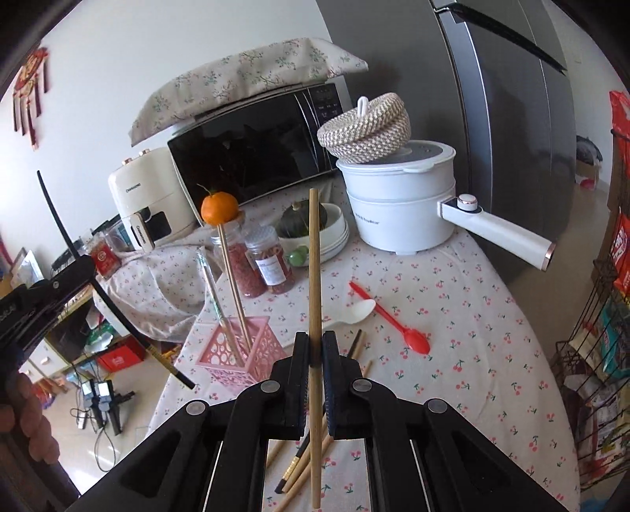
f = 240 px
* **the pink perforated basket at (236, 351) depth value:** 0.272 meters
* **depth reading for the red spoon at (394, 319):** 0.345 meters
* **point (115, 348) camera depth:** 0.769 meters
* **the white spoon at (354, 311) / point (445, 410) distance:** 0.321 meters
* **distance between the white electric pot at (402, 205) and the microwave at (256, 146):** 0.391 meters
